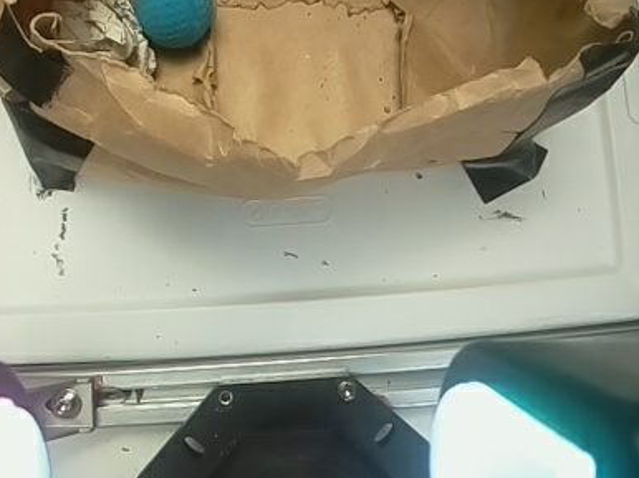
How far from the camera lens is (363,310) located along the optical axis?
29.6 cm

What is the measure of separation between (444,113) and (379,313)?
0.492ft

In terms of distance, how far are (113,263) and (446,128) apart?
18.6 cm

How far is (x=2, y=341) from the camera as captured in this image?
0.267 m

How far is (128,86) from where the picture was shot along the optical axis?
15.7cm

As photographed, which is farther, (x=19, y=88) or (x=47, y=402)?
(x=47, y=402)

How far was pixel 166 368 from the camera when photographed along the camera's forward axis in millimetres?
279

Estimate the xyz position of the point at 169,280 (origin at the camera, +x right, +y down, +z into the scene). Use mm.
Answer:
(-78, 22, 282)

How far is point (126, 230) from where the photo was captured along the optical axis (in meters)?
0.279

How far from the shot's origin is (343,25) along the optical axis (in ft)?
0.983

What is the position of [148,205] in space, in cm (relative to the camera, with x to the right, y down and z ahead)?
(-9.0, -1.7, 28.1)

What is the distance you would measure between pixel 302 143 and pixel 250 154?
140 millimetres

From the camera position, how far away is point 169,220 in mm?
283

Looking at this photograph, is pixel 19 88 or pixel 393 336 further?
pixel 393 336

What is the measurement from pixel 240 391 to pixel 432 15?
225 mm

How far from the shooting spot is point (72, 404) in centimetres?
26.4

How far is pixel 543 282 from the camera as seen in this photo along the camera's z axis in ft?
1.018

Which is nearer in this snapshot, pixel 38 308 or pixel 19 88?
pixel 19 88

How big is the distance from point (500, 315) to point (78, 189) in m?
0.233

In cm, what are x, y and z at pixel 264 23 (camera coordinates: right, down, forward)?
(-2.9, -11.8, 29.3)

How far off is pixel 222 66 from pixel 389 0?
0.323 feet
